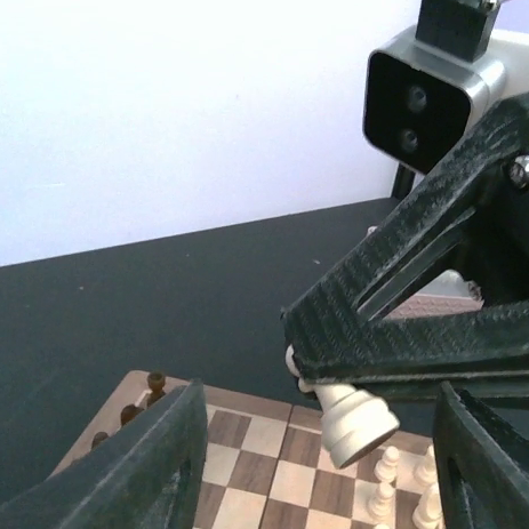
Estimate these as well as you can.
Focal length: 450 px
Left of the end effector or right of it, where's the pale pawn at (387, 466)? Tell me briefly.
Should be right.
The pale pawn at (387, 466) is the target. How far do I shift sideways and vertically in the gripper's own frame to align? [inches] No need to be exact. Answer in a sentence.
Go 2 inches right and 8 inches down.
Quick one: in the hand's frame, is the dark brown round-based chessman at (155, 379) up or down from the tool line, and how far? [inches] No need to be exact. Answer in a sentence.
Move 6 inches down.
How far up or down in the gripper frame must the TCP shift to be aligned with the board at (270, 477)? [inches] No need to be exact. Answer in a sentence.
It's 8 inches down.
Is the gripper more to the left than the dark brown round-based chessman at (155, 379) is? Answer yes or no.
No.
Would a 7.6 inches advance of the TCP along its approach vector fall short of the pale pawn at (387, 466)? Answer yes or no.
No.
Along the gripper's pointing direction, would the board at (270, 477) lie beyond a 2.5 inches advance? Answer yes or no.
Yes.
